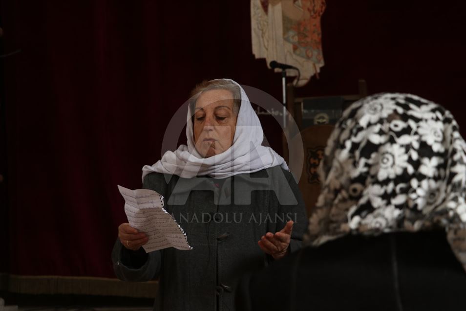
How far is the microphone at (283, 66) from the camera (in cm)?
759.4
